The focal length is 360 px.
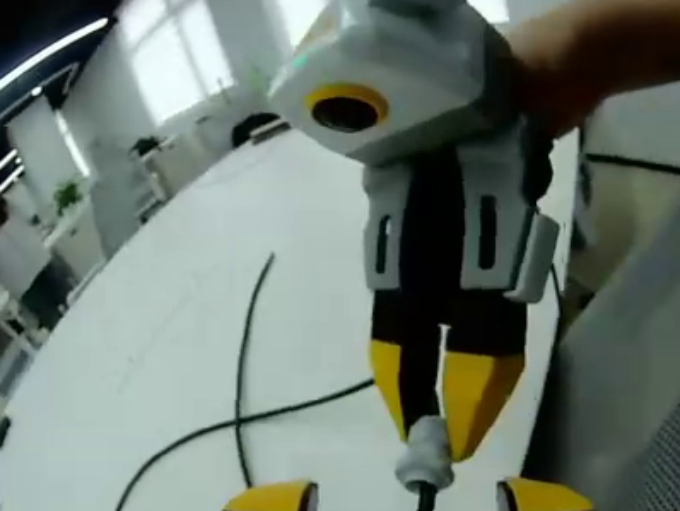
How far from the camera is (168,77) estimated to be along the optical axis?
3.269m

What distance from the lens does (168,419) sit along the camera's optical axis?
0.392 meters

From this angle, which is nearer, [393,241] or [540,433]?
[393,241]

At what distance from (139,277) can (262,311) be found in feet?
1.556

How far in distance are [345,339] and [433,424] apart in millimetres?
266

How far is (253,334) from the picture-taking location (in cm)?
45.5

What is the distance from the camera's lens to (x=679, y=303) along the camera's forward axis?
0.139 metres

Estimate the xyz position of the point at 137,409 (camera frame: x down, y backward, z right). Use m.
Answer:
(0.201, -0.429, -0.304)

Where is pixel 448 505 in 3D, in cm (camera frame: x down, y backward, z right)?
(18.8, -21.6, 7.7)

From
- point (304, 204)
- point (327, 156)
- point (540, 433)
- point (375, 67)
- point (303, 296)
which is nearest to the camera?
point (375, 67)

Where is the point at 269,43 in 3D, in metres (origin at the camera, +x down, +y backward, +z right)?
(-1.717, -2.519, -0.633)

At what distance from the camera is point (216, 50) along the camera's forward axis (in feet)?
9.143

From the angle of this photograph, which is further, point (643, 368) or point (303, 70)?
point (643, 368)

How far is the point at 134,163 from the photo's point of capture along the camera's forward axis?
8.729 feet

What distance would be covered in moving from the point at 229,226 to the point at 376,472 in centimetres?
62.0

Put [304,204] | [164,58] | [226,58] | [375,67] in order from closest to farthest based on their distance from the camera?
[375,67]
[304,204]
[226,58]
[164,58]

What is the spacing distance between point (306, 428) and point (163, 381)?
261mm

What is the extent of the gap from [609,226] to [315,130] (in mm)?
1837

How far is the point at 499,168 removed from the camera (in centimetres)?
11.4

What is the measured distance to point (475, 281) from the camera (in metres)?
0.115

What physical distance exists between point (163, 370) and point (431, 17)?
0.532 m

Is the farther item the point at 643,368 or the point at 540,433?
the point at 540,433

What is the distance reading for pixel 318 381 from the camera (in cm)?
35.7
